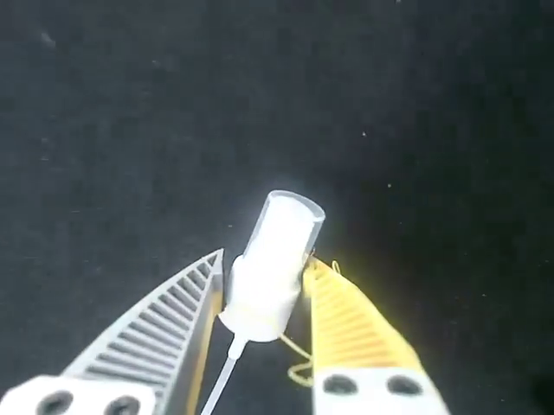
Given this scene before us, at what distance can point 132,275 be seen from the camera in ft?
0.501

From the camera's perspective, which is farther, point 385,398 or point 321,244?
point 321,244

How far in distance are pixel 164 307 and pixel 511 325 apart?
4.85 inches

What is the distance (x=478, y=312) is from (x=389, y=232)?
0.146 feet

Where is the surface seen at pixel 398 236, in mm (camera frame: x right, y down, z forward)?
(46, 12, 139)

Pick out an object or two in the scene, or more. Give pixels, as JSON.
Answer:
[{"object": "bendy dip tube", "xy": [221, 380]}]

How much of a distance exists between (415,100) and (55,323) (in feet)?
0.535

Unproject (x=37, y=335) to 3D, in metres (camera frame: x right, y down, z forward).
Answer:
(-0.097, 0.056, 0.167)

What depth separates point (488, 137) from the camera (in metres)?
0.126

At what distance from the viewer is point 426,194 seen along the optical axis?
133mm

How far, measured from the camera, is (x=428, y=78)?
0.124 m

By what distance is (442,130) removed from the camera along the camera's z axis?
12.7cm

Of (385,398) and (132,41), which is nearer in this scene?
(385,398)

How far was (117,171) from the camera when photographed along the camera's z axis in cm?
14.4

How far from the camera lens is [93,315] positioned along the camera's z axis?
15.8cm

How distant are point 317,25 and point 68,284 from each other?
0.134m

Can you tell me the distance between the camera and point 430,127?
0.417 feet
